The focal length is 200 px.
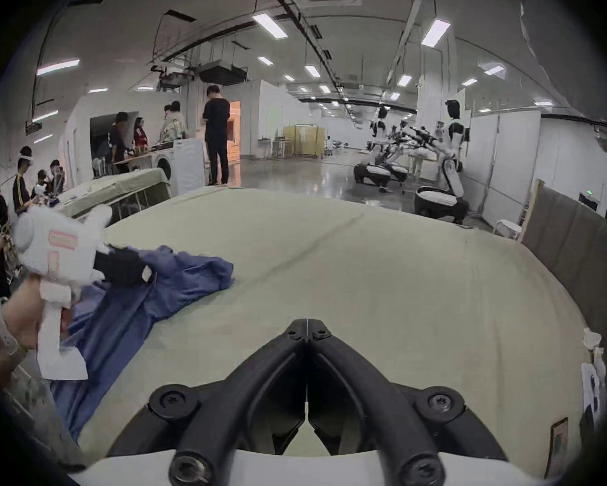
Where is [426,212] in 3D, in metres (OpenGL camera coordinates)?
(1.498, 0.367, -2.045)

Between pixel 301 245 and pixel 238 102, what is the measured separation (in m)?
7.800

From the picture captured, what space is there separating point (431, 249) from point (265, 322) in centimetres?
54.1

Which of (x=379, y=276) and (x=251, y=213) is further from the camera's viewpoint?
(x=251, y=213)

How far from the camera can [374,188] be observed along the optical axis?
11.223 feet

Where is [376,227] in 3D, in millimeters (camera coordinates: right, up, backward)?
(262, 54, -665)

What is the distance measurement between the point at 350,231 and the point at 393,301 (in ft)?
1.016

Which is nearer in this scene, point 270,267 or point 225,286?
point 225,286

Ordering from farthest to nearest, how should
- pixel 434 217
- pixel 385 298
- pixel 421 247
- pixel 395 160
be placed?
pixel 395 160 > pixel 434 217 > pixel 421 247 > pixel 385 298

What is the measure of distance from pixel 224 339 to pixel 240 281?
0.456 ft

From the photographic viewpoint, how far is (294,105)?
656.2 centimetres

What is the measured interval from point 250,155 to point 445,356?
7.597m

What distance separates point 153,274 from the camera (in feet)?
0.904

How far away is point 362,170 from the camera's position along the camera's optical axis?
3375mm

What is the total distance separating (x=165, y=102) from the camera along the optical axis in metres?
4.743

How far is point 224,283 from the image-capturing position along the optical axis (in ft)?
1.174

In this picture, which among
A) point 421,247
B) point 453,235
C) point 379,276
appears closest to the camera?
point 379,276

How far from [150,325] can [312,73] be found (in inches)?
326.81

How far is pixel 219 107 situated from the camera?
88.94 inches

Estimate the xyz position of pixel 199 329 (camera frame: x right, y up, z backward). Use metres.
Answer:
(-0.169, -0.141, -0.270)

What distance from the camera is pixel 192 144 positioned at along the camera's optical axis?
86.46 inches

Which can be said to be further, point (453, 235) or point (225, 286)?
point (453, 235)

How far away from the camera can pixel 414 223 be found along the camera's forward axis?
74.2cm
